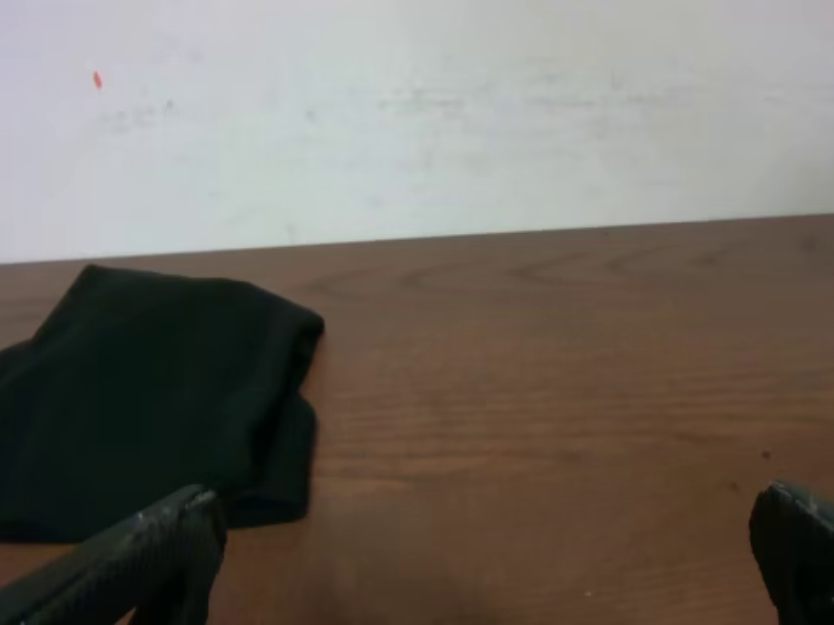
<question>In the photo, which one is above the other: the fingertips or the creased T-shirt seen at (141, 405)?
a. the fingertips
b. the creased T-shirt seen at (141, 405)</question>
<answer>b. the creased T-shirt seen at (141, 405)</answer>
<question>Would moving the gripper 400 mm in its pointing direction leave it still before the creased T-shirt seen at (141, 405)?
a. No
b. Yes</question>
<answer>a. No</answer>
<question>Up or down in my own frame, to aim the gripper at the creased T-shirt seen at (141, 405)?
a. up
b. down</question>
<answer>b. down</answer>
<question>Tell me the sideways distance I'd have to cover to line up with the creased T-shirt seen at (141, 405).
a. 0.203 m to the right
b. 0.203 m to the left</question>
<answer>b. 0.203 m to the left</answer>
